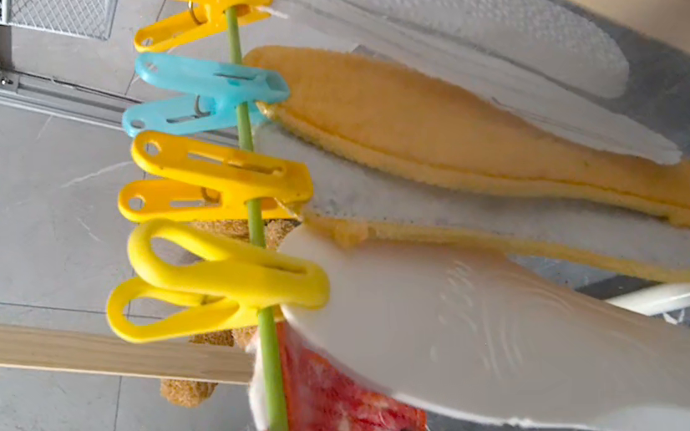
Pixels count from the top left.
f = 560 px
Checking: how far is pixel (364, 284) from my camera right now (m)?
It's roughly 0.185m from the lens.
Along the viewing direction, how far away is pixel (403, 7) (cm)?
Looks like 23.2cm.
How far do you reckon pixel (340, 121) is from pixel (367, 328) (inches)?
About 2.8in apart.
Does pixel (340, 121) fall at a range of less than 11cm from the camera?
No.
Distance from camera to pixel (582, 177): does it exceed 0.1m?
Yes.
